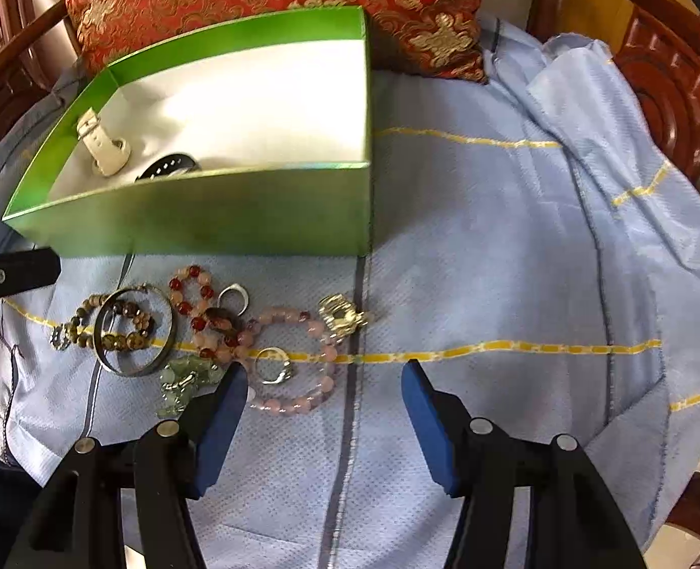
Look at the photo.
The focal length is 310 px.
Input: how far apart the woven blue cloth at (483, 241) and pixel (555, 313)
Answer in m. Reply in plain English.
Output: In the real scene, the woven blue cloth at (483, 241) and pixel (555, 313) are separated by 0.061 m, point to point.
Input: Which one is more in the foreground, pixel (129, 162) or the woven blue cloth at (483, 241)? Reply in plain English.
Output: Between pixel (129, 162) and the woven blue cloth at (483, 241), the lens is nearest to the woven blue cloth at (483, 241).
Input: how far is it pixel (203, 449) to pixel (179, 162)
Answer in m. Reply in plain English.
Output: In the real scene, pixel (203, 449) and pixel (179, 162) are separated by 0.196 m, point to point.
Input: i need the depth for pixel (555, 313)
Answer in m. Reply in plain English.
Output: From the viewpoint of this photo, pixel (555, 313) is 0.150 m away.
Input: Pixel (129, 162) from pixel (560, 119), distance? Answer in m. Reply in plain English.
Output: distance from pixel (129, 162) to pixel (560, 119) is roughly 0.368 m
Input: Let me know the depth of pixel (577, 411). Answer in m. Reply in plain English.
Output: Pixel (577, 411) appears at a camera distance of 0.126 m.
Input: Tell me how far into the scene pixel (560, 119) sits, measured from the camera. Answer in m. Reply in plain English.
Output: The z-distance from the camera to pixel (560, 119) is 0.173 m.
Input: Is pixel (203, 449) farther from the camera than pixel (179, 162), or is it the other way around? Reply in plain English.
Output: Depth comparison of pixel (203, 449) and pixel (179, 162): the farther is pixel (179, 162).
